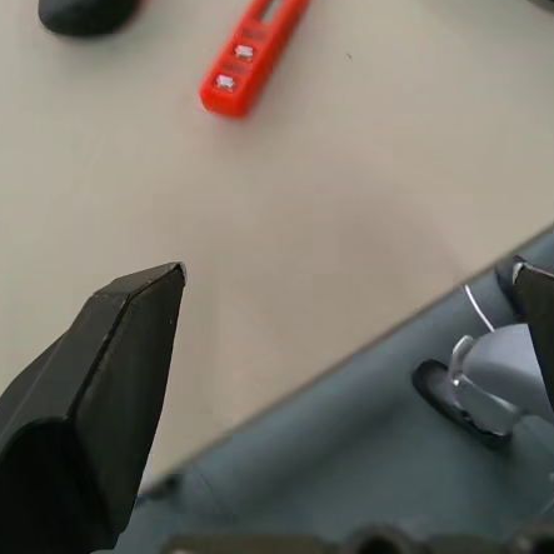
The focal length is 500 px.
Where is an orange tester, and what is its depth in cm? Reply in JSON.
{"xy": [239, 75], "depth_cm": 16.4}
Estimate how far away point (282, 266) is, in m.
0.159
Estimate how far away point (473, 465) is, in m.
0.826
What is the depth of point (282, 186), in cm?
16.7
